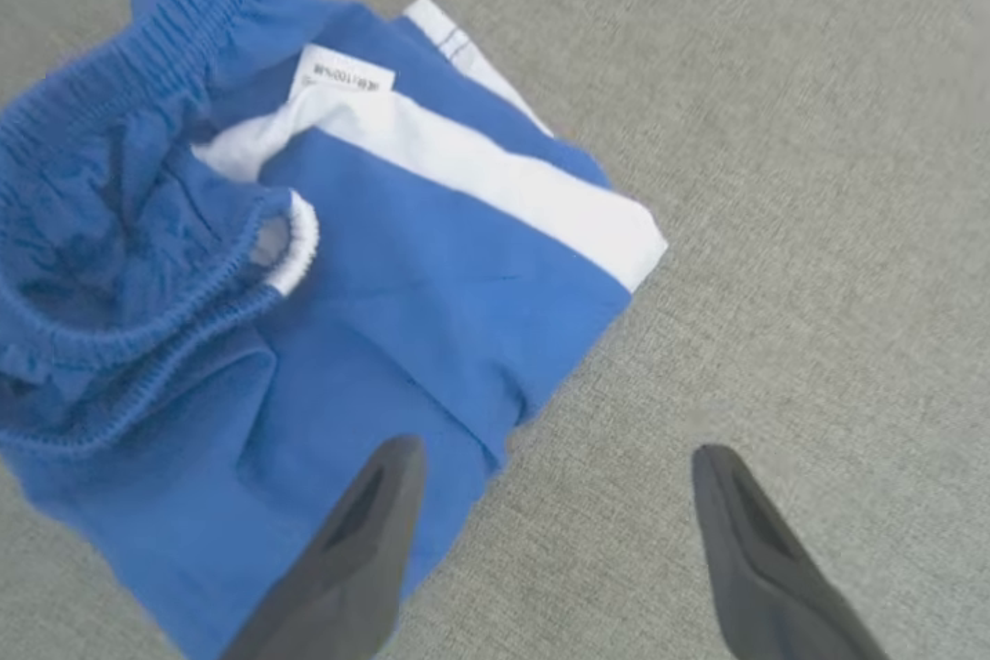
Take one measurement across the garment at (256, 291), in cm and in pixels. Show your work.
Real size ≈ 17.2 cm
Opposite edges: (61, 518), (470, 45)
Size in pixels = √((470 − 61)² + (518 − 45)²) = 625 px
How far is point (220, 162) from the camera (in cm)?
17.1
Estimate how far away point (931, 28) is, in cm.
24.1
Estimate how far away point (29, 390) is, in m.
0.15
